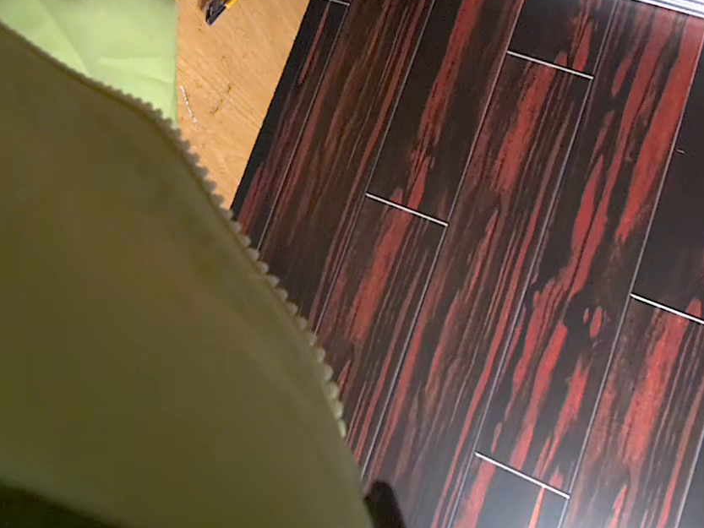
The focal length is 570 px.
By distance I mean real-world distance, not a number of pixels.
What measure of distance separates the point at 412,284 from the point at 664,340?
29.0cm

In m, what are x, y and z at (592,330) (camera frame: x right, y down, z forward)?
(0.282, 0.069, 0.680)

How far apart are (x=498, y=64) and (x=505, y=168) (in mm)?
129

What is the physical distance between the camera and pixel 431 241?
2.347 feet

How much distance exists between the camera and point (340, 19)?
752mm

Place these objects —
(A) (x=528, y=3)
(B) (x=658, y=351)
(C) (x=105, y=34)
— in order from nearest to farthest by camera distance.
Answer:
1. (C) (x=105, y=34)
2. (B) (x=658, y=351)
3. (A) (x=528, y=3)

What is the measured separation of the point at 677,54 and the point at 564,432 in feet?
1.476

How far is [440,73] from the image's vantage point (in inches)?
28.57

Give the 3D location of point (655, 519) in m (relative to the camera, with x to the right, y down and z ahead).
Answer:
(0.333, 0.257, 0.661)

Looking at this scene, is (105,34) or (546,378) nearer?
(105,34)

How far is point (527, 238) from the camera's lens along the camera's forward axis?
697 millimetres

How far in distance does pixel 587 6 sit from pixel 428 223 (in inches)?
13.10

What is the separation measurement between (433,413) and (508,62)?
422 millimetres

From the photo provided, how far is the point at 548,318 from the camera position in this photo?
68.9cm

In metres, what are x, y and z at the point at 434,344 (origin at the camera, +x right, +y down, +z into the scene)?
(0.102, 0.087, 0.709)

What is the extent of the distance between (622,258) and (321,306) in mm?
366

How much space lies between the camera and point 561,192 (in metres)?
0.693

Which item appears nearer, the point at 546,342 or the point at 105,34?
the point at 105,34

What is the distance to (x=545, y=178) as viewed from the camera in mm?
698

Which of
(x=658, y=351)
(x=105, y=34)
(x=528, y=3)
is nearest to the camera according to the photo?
(x=105, y=34)

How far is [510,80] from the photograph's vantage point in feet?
2.331

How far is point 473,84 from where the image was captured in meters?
0.718
